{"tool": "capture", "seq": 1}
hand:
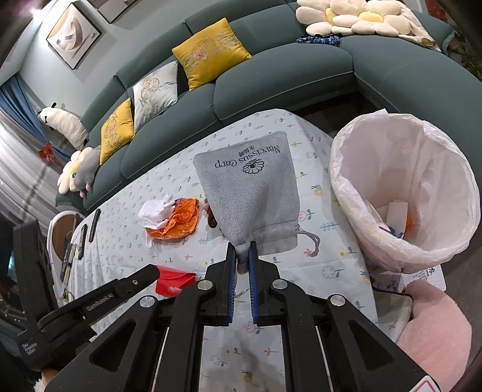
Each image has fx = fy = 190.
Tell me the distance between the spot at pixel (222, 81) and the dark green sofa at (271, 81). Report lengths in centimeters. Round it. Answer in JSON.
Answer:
{"result_cm": 30}
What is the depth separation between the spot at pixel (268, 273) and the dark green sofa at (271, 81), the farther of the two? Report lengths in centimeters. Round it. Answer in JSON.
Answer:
{"result_cm": 57}
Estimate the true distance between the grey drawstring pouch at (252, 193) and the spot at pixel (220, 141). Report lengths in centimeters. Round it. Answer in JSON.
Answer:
{"result_cm": 35}
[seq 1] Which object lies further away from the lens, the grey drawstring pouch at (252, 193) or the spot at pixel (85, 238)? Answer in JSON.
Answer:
{"result": "spot at pixel (85, 238)"}
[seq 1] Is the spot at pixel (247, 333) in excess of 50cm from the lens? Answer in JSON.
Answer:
{"result": false}
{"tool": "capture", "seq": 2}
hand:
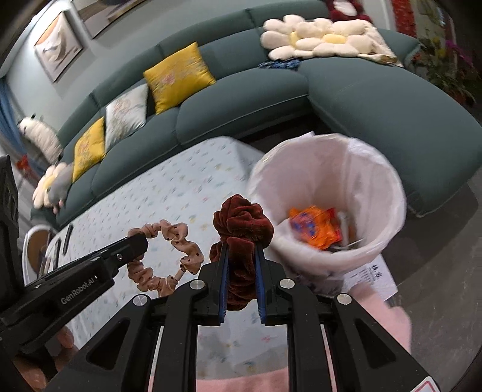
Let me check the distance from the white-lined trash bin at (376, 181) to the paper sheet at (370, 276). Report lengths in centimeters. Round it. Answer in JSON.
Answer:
{"result_cm": 26}
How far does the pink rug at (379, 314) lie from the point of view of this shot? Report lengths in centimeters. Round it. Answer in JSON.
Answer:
{"result_cm": 14}
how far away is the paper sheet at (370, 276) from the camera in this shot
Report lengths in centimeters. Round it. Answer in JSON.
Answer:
{"result_cm": 37}
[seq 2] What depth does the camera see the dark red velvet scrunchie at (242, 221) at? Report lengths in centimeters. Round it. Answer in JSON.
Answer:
{"result_cm": 11}
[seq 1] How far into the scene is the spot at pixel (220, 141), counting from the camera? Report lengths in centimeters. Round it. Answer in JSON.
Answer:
{"result_cm": 43}
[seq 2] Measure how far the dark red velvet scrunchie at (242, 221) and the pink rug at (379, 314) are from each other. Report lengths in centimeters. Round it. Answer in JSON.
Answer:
{"result_cm": 20}
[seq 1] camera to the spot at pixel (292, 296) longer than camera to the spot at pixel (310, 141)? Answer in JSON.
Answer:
{"result": false}
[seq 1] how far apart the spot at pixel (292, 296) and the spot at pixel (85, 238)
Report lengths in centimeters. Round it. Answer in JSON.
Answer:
{"result_cm": 91}
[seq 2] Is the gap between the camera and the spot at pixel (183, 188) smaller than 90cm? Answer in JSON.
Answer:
{"result": true}
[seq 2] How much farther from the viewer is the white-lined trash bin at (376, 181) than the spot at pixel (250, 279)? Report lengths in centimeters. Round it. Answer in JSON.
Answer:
{"result_cm": 17}
